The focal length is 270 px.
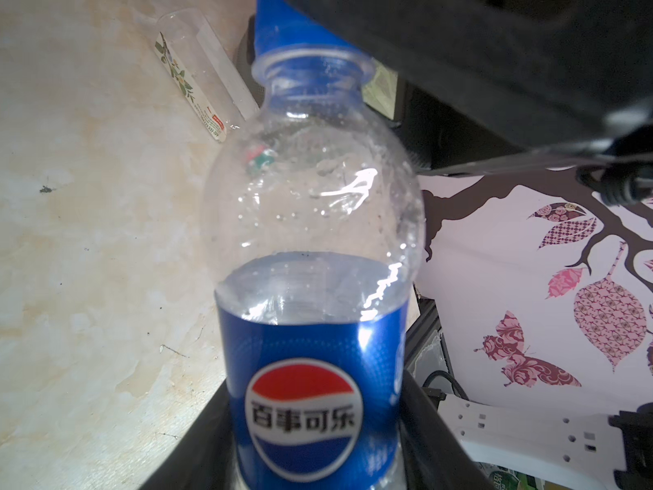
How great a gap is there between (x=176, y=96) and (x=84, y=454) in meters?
0.361

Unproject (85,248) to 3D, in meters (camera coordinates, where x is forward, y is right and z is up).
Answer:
(0.254, -0.235, -0.002)

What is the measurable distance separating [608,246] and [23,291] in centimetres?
78.7

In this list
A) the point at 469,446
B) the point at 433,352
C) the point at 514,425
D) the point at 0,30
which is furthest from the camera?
the point at 433,352

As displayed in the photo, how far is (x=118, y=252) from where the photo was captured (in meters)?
0.273

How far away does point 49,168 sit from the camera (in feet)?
0.786

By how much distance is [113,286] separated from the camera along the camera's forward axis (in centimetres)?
26.8

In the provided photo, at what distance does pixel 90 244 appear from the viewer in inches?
10.13

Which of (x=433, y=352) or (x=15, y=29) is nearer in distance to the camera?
(x=15, y=29)

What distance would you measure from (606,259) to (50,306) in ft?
2.540

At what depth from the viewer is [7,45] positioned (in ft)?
0.738

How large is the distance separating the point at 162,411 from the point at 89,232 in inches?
7.46

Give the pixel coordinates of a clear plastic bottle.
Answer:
(316,212)

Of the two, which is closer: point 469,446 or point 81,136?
point 81,136

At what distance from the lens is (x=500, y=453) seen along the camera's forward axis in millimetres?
326

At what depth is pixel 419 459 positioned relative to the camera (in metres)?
0.073

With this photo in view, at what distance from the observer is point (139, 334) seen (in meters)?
0.281

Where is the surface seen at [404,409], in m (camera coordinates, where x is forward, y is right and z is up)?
(0.081, 0.022, -0.044)
